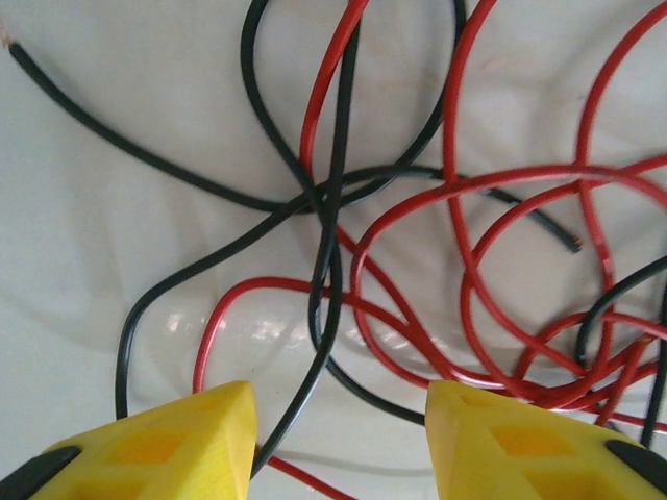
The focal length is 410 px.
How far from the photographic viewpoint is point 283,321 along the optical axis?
0.399 ft

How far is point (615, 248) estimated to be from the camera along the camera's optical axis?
0.401 ft

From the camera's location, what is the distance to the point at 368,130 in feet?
0.350

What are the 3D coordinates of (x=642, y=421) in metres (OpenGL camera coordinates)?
(0.105, -0.058, -0.138)

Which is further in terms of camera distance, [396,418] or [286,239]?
[396,418]

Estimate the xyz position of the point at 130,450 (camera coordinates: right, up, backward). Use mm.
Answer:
(-34, -33, -67)

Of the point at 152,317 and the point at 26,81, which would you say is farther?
the point at 152,317

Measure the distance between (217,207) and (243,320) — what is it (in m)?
0.034

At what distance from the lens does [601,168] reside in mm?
111

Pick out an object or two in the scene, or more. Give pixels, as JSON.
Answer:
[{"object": "black cable", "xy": [331, 240]}, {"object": "red cable", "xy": [459, 261]}]

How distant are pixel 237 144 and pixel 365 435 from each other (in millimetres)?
101

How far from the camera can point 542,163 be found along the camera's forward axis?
113mm

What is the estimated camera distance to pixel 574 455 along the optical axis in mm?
60

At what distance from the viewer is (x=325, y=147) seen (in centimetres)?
10.7

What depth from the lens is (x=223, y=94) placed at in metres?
0.102

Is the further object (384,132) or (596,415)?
(596,415)

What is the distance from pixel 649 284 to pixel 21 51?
0.183 m

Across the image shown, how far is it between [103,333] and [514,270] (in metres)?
0.123
